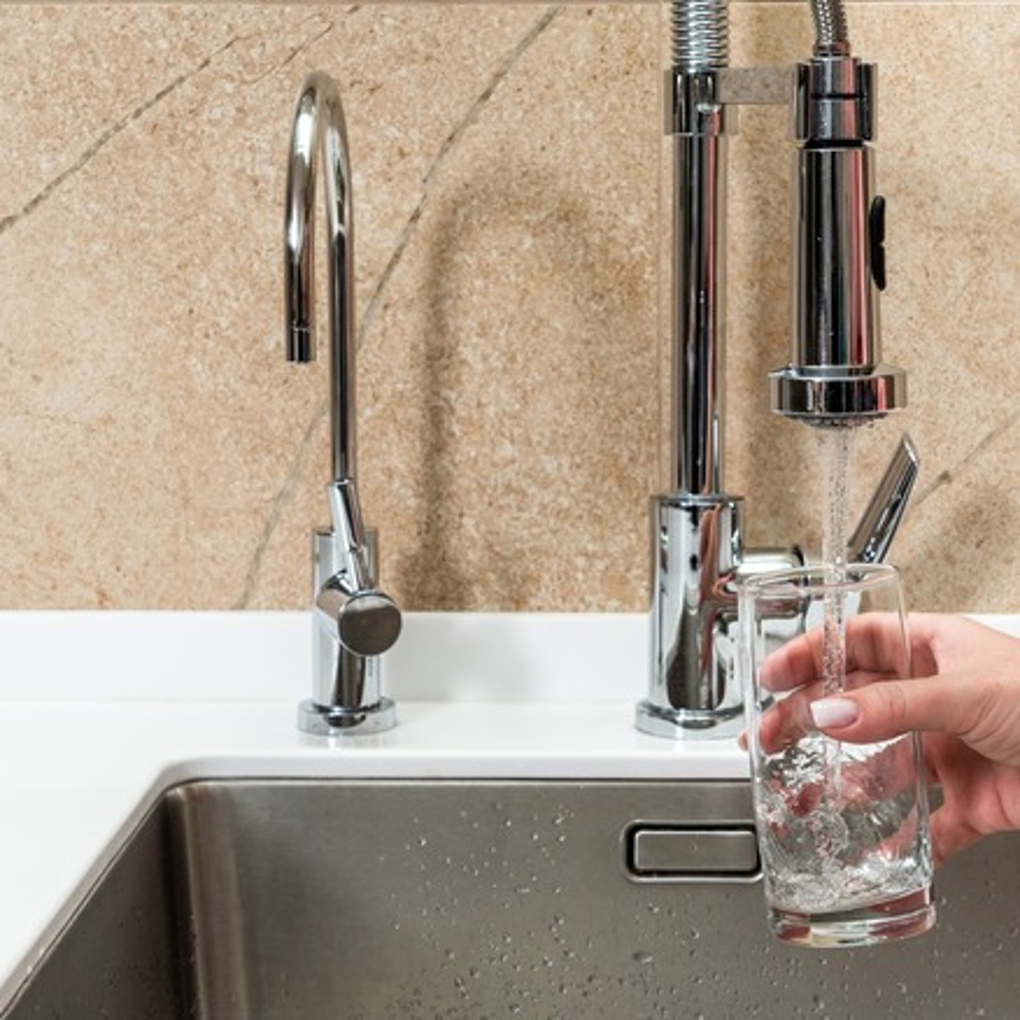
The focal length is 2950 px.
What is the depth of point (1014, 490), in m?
1.355
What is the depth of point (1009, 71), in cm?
131.8
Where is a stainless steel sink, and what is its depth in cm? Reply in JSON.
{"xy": [639, 921], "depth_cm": 125.9}
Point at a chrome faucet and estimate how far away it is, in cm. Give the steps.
Position in the image: (348, 539)
Edges: (315, 73), (352, 730)
Size in pixels = √((352 − 315)² + (730 − 73)²) = 658 px
True size ≈ 28.0 cm
Depth = focal length × true size ÷ size in pixels = 2950 × 28.0 ÷ 658 = 125.5 cm
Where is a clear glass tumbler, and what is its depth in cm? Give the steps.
Position in the image: (823, 778)
Edges: (809, 569), (855, 941)
Size in pixels = √((855 − 809)² + (941 − 569)²) = 375 px
True size ≈ 13.8 cm
Depth = focal length × true size ÷ size in pixels = 2950 × 13.8 ÷ 375 = 108.6 cm
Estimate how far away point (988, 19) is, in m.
1.315
